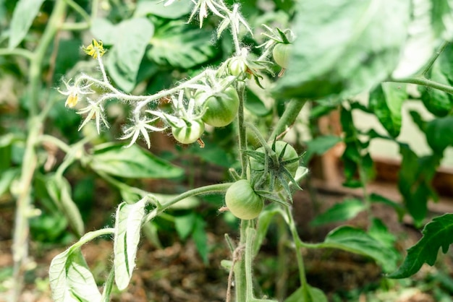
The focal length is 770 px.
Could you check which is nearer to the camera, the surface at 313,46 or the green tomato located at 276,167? surface at 313,46
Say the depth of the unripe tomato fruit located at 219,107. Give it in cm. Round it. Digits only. 52
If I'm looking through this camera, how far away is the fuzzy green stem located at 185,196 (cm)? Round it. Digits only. 56
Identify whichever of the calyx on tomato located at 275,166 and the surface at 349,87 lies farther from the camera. calyx on tomato located at 275,166
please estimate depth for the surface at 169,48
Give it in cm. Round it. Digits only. 74
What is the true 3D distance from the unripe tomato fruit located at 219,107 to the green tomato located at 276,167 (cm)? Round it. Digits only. 6
